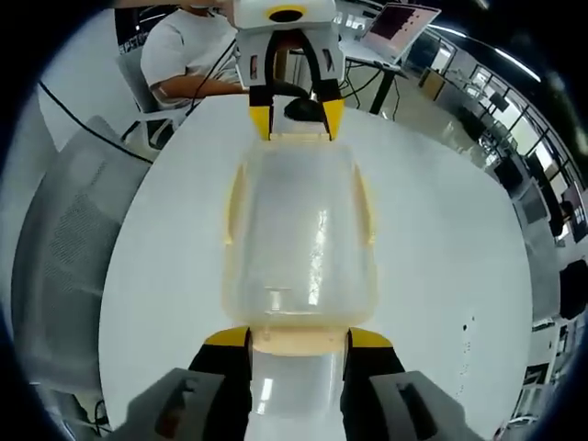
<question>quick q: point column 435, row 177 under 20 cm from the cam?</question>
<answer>no</answer>
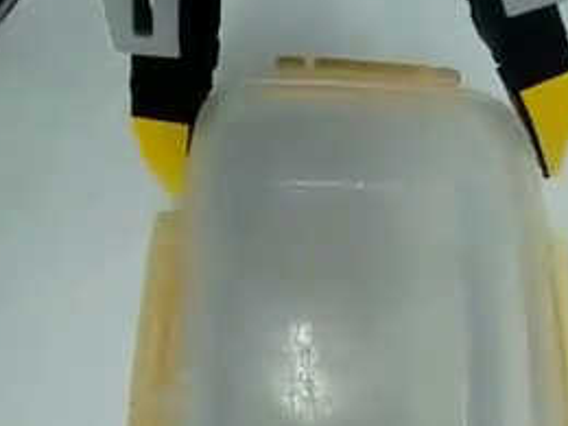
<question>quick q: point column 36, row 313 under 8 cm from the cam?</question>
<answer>no</answer>
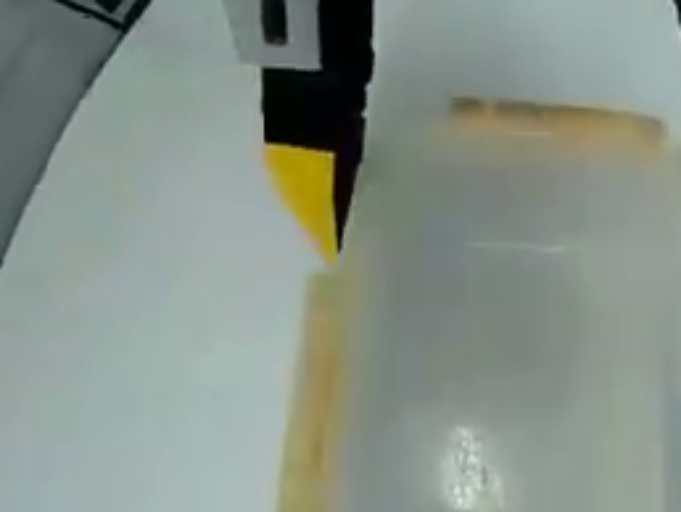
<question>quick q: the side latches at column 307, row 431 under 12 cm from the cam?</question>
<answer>no</answer>
